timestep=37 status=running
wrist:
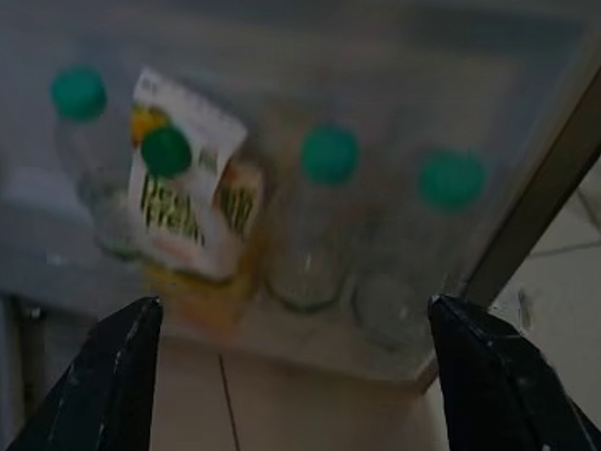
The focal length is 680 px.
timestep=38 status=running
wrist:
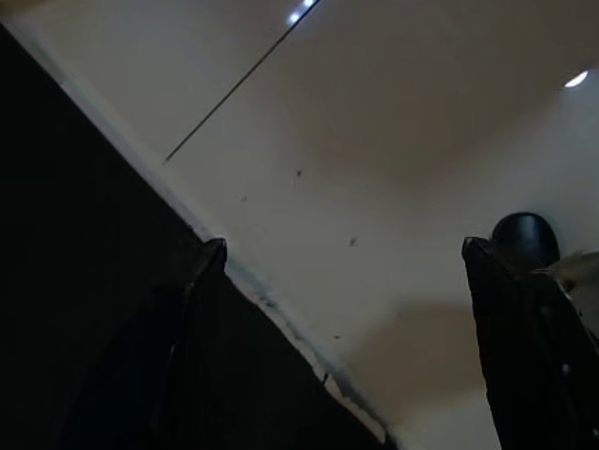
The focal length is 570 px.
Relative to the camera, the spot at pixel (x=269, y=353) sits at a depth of 0.696 m.
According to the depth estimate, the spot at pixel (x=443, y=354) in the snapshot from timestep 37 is 0.107 m from the camera.
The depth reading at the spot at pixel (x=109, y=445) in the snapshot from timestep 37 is 0.074 m.
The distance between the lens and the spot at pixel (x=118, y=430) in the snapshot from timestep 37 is 0.078 m.
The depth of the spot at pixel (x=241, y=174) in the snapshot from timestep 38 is 0.705 m.
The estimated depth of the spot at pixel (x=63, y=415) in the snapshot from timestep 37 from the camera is 0.076 m.
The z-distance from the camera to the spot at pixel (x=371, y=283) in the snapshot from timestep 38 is 0.678 m.
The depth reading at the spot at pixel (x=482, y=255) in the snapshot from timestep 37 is 0.485 m.
